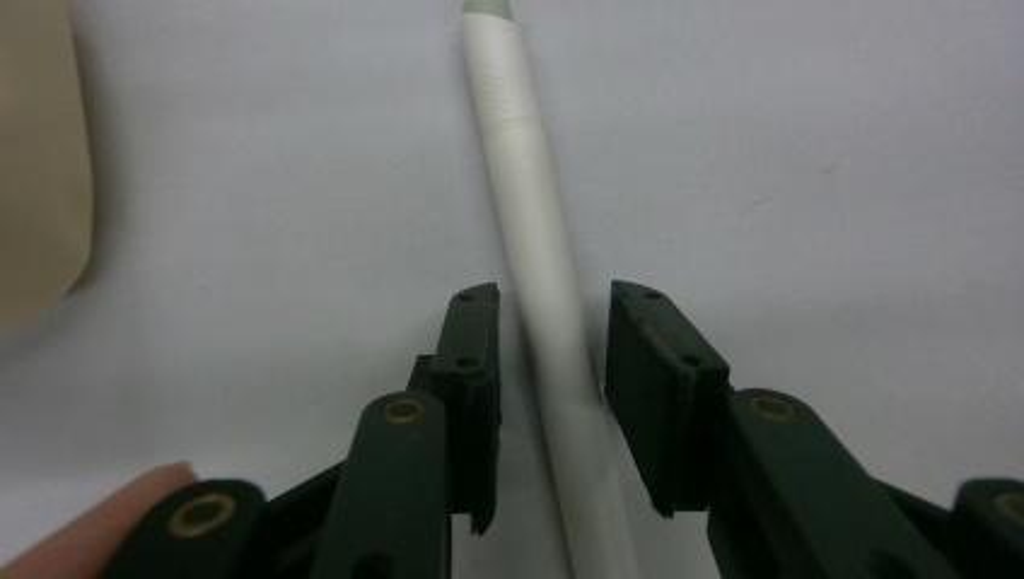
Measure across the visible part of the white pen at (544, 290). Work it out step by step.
Actual size ≈ 1.2 cm
Edges: (518, 296), (575, 284)
Size in the image = sqrt((575 - 518)^2 + (296 - 284)^2) = 58 px
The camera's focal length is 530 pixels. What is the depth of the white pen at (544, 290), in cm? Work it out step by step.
Depth = focal length * actual size / size in the image = 530 * 1.2 / 58 = 11.0 cm
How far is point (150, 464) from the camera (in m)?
0.109
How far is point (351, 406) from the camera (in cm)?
11.1
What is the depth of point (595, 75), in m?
0.118
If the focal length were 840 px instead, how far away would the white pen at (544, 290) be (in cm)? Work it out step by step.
Depth = focal length * actual size / size in the image = 840 * 1.2 / 58 = 17.4 cm
